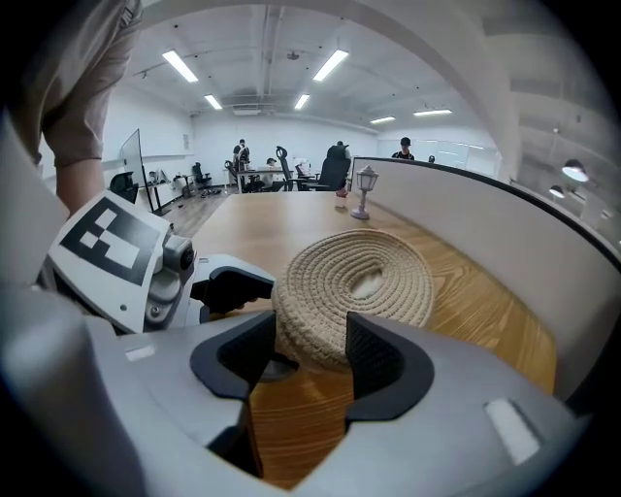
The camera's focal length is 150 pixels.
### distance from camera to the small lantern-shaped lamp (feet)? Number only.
1.6

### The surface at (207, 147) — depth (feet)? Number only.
13.6

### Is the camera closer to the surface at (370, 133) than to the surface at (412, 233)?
no

